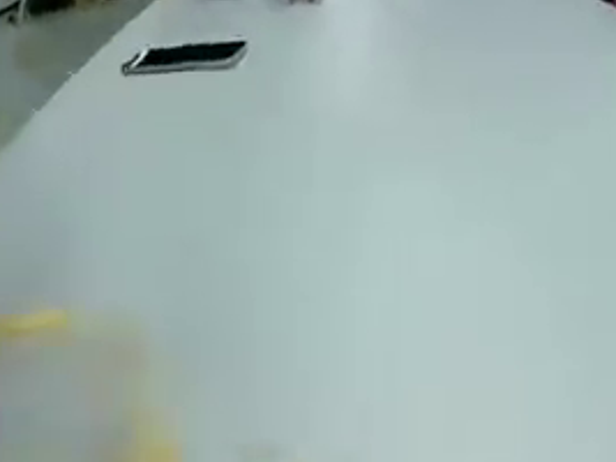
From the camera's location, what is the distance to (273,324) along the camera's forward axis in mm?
261

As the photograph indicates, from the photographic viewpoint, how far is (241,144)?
1.370 feet

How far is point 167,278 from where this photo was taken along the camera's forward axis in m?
0.291

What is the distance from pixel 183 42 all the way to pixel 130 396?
1.917ft

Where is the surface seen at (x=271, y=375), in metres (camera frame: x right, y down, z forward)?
(-0.018, 0.072, 0.236)

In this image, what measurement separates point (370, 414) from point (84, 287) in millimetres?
192

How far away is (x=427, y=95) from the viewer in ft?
1.616

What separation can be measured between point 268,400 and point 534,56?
0.625m

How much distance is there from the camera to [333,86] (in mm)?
513

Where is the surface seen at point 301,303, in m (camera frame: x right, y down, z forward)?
(-0.004, 0.041, 0.273)

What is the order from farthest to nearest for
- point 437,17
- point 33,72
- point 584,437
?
point 33,72 > point 437,17 > point 584,437

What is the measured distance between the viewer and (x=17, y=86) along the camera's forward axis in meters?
2.701

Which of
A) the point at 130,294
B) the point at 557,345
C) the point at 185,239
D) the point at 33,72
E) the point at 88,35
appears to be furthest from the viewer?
the point at 88,35

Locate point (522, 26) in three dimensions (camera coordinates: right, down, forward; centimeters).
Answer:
(38.1, -36.5, 75.1)

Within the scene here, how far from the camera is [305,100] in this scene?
1.591 feet

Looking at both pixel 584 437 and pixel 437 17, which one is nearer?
pixel 584 437

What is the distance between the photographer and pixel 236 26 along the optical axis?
720 millimetres

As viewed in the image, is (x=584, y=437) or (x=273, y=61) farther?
(x=273, y=61)

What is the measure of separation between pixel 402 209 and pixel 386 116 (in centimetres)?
14.6

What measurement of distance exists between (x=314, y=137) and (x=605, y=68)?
52.0 centimetres

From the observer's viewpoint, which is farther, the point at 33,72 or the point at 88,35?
the point at 88,35

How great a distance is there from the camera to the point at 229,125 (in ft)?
1.457

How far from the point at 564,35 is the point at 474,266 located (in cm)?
68.0
